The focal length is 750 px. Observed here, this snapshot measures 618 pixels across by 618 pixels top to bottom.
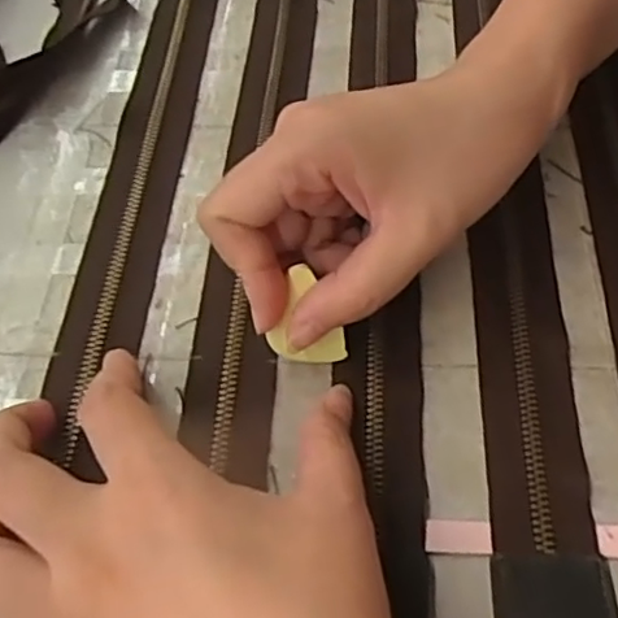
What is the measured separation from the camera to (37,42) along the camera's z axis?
14.82 inches

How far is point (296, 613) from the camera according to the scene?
6.81 inches

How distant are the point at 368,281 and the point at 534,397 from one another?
2.90 inches

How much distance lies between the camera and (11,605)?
211 millimetres

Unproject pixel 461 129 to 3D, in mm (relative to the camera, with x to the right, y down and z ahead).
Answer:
(51, -60, 242)

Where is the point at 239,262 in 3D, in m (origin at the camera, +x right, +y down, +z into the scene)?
(-0.022, -0.016, 0.247)

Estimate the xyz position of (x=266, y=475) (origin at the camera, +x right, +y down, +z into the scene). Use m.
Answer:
(-0.014, 0.055, 0.259)

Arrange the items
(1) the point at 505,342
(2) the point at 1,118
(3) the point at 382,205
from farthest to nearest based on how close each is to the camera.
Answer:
(2) the point at 1,118, (1) the point at 505,342, (3) the point at 382,205

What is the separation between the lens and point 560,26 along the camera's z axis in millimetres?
260

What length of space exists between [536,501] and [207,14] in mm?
285

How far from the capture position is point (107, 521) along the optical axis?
0.679ft

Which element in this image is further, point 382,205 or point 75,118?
point 75,118

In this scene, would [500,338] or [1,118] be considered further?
[1,118]

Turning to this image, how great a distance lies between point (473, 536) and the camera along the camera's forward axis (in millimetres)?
243

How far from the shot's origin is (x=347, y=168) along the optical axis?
23.5 cm

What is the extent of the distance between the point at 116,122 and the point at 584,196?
8.38 inches

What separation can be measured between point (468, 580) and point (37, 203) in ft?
0.742

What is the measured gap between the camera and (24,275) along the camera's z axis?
30.9 centimetres

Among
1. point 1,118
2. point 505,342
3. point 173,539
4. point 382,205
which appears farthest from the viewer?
point 1,118

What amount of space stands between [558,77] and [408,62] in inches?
4.38

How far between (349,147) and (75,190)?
0.484ft

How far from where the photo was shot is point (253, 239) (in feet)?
0.806

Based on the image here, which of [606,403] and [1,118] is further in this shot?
[1,118]
